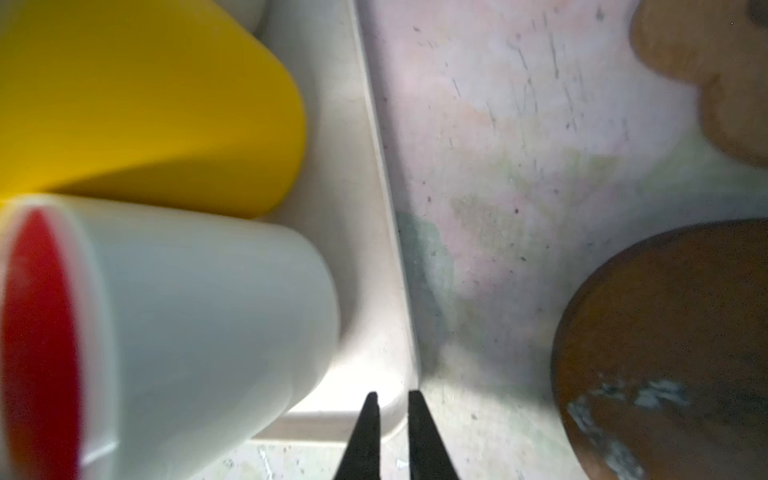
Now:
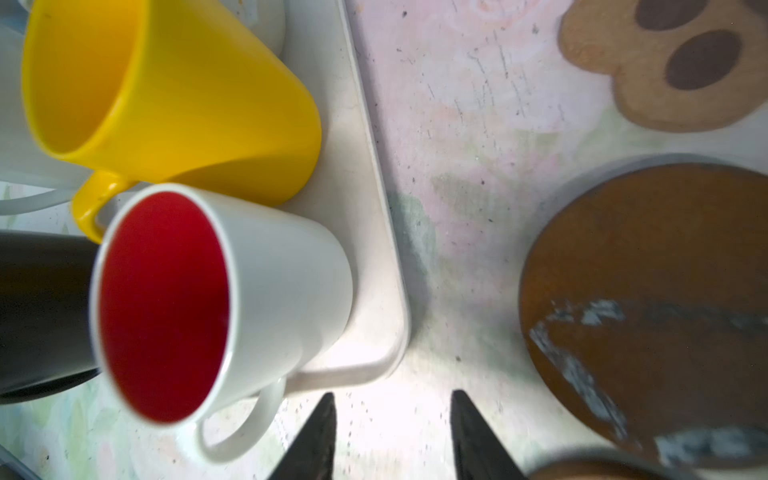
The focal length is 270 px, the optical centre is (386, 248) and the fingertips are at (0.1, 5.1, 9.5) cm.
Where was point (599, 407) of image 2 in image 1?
out of view
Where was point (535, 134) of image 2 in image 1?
[589, 155]
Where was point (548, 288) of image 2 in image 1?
[595, 356]
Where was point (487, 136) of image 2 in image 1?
[526, 152]
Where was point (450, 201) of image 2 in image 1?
[474, 230]
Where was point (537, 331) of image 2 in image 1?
[577, 406]
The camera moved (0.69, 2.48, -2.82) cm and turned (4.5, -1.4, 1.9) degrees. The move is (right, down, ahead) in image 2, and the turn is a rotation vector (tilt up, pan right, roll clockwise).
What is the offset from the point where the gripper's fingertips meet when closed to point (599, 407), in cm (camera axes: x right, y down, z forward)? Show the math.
Match in image 1: out of view, so can't triangulate
Depth: about 11.3 cm
Right of the camera: about 8.9 cm
Down from the camera: about 6.2 cm
From the fingertips = (right, down, depth) - fingertips = (8.9, 6.2, 11.3) - (0.1, 5.1, 9.5) = (8.8, 1.1, 1.8) cm
Between the fingers? no
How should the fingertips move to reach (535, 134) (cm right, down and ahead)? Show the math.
Match in image 1: (589, 155)
Lens distortion: small
Corrected for the turn = (589, 155) rotated by (-4.5, 1.4, -1.9) degrees = (591, 170)
Disparity in x = 591 - 535 = 56 px
Pixels from centre = 591 - 386 = 205 px
Depth = (focal length * move right - pixels from centre * move ahead) / disparity = (270 * 0.69 - 205 * (-2.82)) / 56 = (186.3 - (-578.1)) / 56 = 764.4 / 56 = 13.7 cm
Right of the camera: about 7.6 cm
Down from the camera: about -5.3 cm
From the fingertips = (right, down, depth) - fingertips = (7.6, -5.3, 13.7) - (0.1, 5.1, 9.5) = (7.5, -10.4, 4.2) cm
Between the fingers? no
